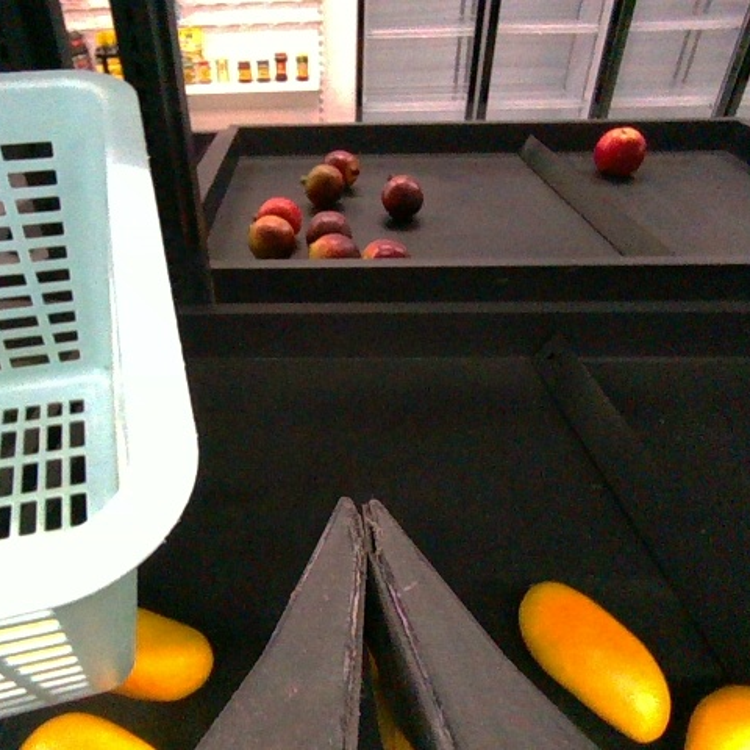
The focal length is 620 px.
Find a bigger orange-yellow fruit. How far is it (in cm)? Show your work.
Pixel: (597, 660)
Edge pixels: (571, 691), (624, 627)
Size in pixels = sqrt((624 - 571)^2 + (691 - 627)^2) = 83 px
True size: about 6.1 cm
Distance = focal length * true size / size in pixels = 620 * 6.1 / 83 = 45.6 cm
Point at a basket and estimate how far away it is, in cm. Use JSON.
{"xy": [3, 433], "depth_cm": 39.7}
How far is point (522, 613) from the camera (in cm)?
48.9
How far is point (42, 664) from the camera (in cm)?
22.5
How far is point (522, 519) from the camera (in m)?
0.589
